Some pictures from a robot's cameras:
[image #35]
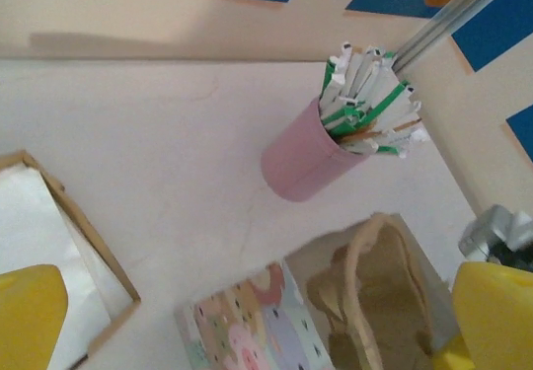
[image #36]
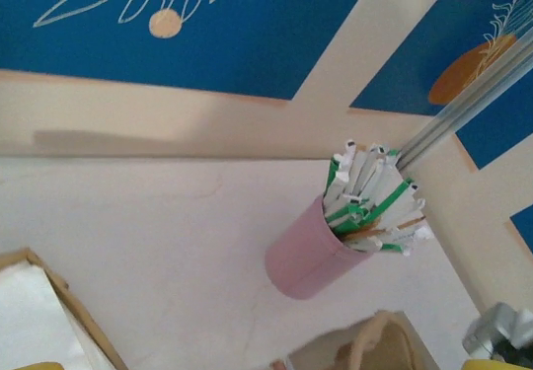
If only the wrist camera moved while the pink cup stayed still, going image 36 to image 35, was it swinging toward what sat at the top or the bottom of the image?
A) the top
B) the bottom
B
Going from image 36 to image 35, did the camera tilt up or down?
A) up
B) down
B
